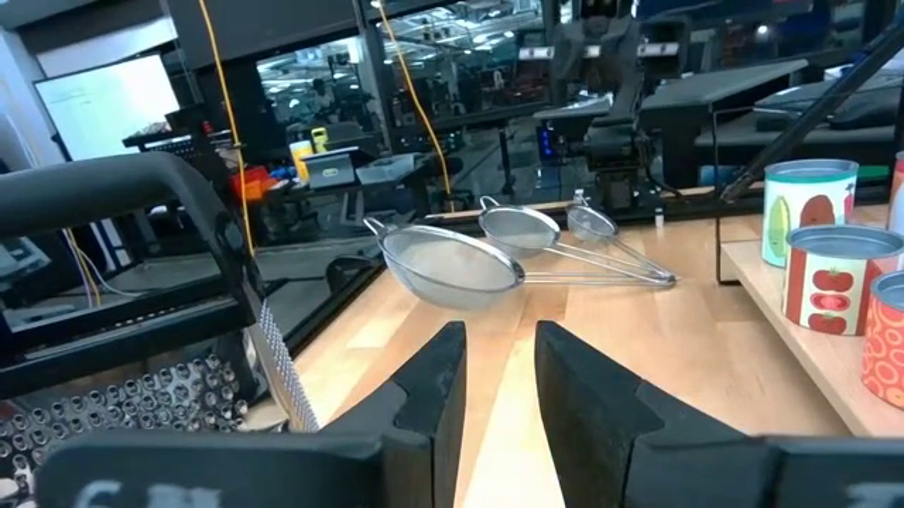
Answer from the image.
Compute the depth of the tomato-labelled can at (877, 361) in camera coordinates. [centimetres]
25
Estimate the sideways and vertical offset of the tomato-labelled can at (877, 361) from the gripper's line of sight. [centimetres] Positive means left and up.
-22, -8
